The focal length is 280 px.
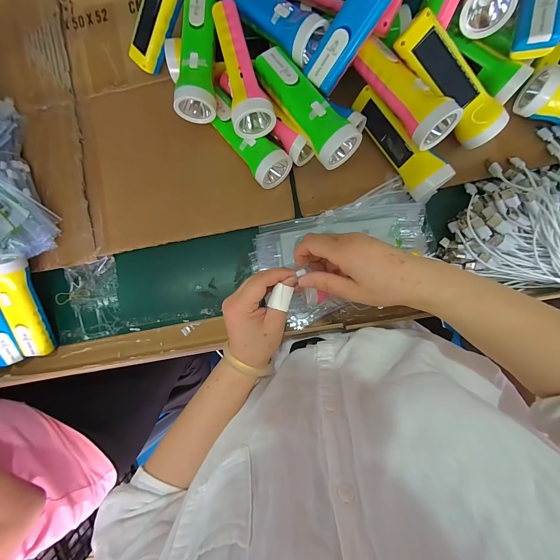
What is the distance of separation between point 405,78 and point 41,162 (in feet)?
1.769

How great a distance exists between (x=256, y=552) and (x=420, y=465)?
12.3 cm

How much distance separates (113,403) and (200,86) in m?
0.742

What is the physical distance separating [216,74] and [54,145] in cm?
28.3

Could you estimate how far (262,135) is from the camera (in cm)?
36.4

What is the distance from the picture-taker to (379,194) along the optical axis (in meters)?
0.397

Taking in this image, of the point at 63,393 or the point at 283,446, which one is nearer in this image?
the point at 283,446

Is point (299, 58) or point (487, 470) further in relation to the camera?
point (299, 58)

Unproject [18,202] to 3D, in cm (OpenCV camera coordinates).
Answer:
(-39.1, -11.5, 42.0)

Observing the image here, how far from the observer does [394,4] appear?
319mm

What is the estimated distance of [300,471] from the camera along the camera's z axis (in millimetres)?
217

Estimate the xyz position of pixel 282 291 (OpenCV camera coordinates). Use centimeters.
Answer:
(0.3, 1.3, 31.4)

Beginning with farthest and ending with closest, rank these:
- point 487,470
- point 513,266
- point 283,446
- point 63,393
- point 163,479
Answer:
1. point 63,393
2. point 513,266
3. point 163,479
4. point 283,446
5. point 487,470

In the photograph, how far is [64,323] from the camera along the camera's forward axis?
0.483 meters

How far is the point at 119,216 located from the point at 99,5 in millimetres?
326

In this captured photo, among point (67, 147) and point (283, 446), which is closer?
point (283, 446)

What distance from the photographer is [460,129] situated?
34.8cm

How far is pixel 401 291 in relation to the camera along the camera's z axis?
0.271m

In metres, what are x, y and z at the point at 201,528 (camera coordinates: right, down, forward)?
(-0.060, 0.192, 0.217)

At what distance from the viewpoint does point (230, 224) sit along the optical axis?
1.388ft

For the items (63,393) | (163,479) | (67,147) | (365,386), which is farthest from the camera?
(63,393)

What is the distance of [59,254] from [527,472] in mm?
601

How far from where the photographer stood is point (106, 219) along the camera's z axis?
0.449m
